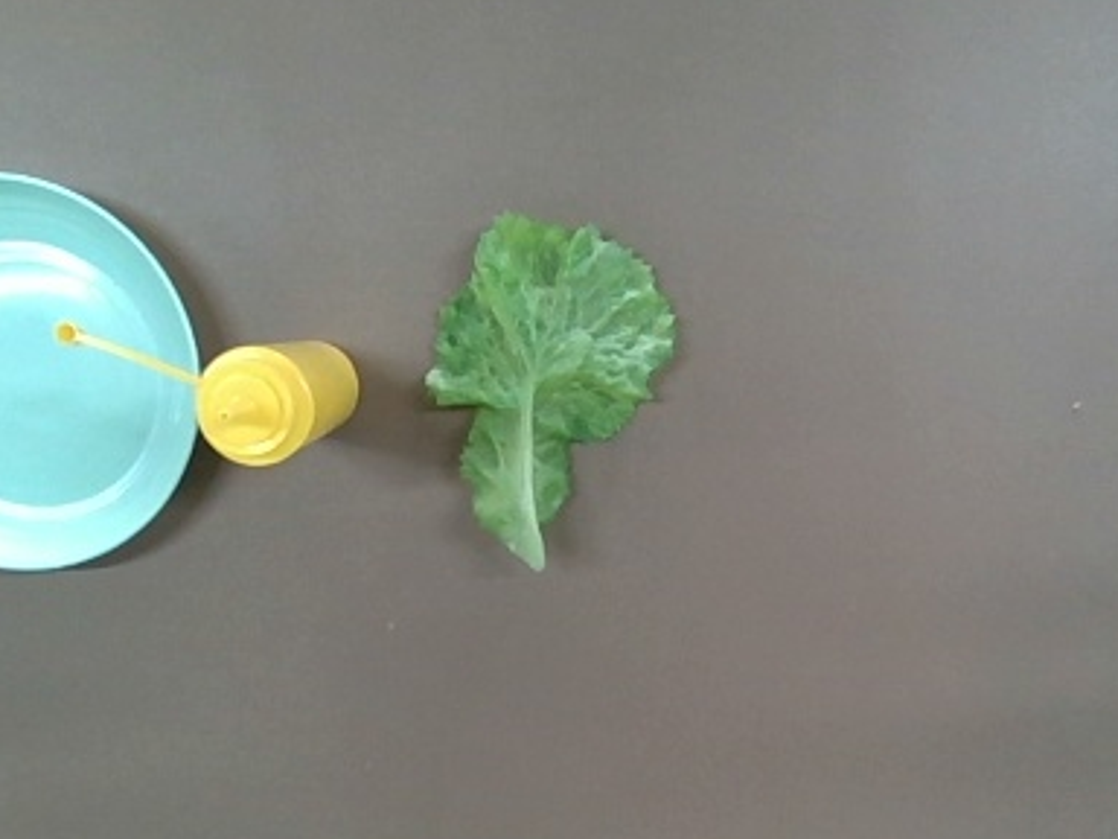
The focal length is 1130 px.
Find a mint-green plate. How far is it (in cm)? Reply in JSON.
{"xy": [1, 374], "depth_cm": 58.7}
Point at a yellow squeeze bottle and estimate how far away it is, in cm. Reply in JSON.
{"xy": [272, 403], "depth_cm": 44.3}
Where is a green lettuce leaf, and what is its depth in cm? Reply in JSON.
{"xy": [548, 374], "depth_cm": 56.7}
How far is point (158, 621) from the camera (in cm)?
62.1
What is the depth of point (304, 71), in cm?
55.8
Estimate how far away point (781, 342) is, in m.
0.58
